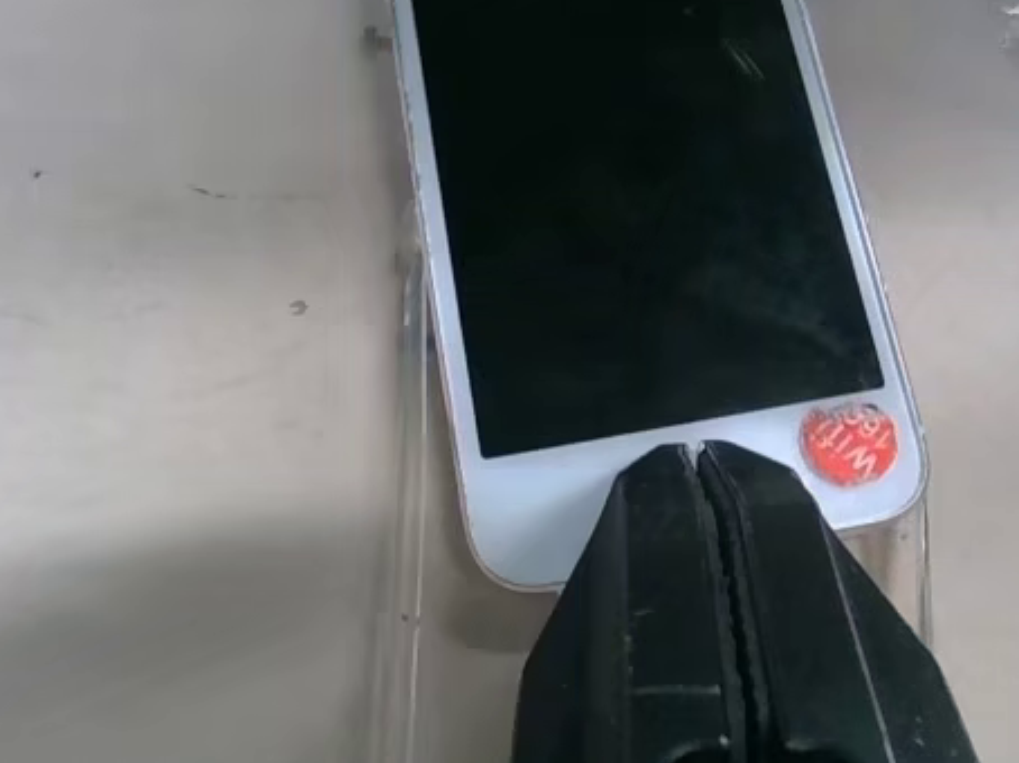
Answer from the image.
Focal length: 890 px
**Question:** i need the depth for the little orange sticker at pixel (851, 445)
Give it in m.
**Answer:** The little orange sticker at pixel (851, 445) sits 0.104 meters from the camera.

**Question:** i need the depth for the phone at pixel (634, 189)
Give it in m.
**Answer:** The phone at pixel (634, 189) sits 0.113 meters from the camera.

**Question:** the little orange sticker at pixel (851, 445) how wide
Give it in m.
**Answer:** The real-world width of the little orange sticker at pixel (851, 445) is close to 0.011 meters.

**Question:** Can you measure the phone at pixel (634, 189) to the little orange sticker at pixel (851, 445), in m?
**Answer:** The estimated distance from the little orange sticker at pixel (851, 445) to the phone at pixel (634, 189) is 0.042 meters.

